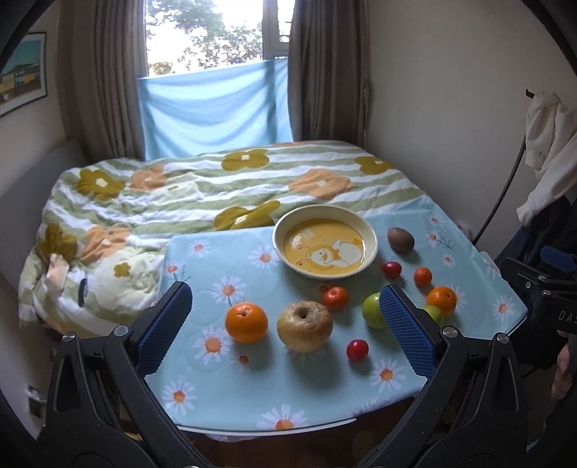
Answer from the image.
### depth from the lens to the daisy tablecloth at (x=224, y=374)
240mm

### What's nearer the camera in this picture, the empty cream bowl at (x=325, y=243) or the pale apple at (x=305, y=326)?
the pale apple

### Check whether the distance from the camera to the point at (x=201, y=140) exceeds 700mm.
yes

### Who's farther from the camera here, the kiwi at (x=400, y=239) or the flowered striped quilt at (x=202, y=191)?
the flowered striped quilt

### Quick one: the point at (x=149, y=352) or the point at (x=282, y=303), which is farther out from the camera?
the point at (x=282, y=303)

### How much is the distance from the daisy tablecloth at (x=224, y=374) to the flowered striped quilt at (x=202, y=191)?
858mm

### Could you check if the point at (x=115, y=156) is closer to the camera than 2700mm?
yes

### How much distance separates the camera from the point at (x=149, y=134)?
1333mm

